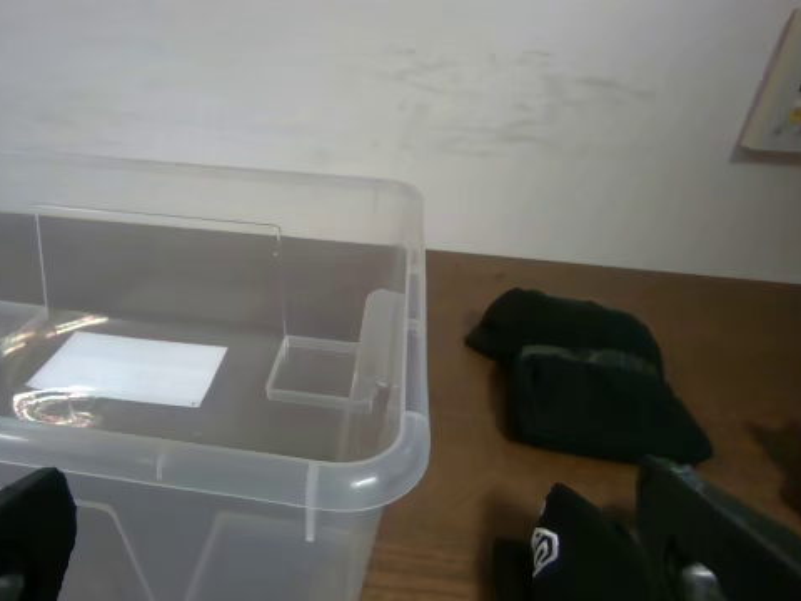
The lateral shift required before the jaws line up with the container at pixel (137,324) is 16.1 cm left.
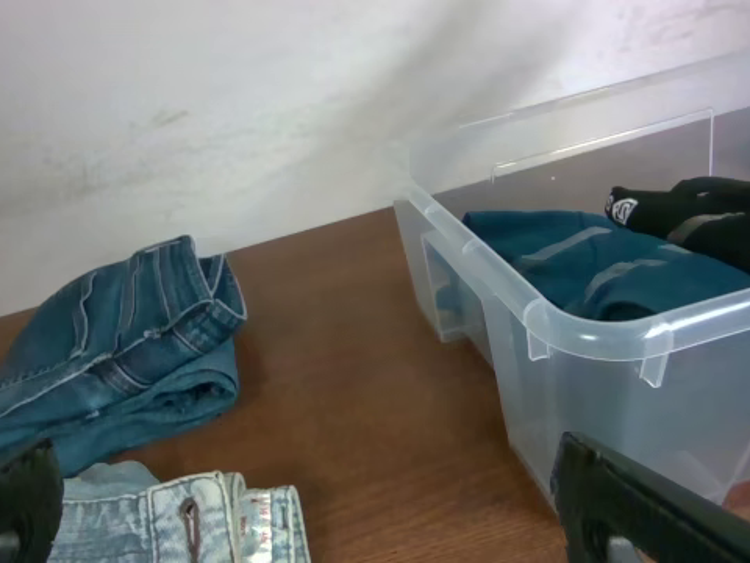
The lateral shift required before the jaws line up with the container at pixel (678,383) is 13.5 cm right.
